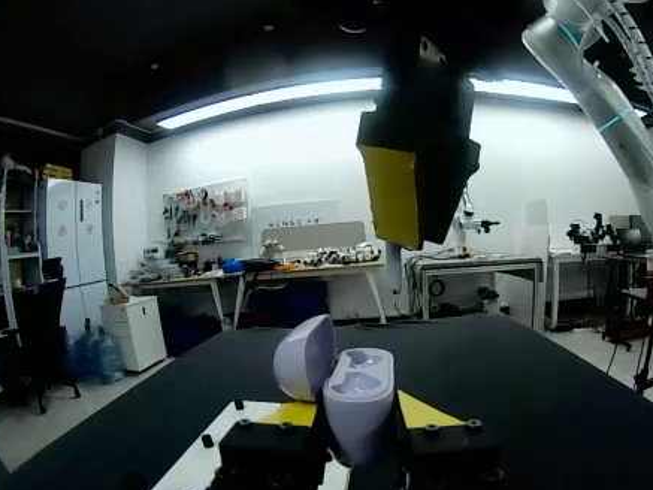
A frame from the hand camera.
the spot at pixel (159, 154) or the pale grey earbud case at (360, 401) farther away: the spot at pixel (159, 154)
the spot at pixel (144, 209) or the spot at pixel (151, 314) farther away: the spot at pixel (144, 209)
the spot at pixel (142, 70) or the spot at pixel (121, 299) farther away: the spot at pixel (142, 70)
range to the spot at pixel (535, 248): 2.48 meters
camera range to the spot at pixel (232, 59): 2.85 meters
